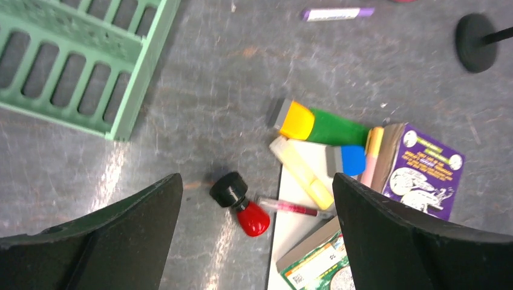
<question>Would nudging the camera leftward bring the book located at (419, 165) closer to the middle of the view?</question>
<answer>No</answer>
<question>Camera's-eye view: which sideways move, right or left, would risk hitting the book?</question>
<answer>Right</answer>
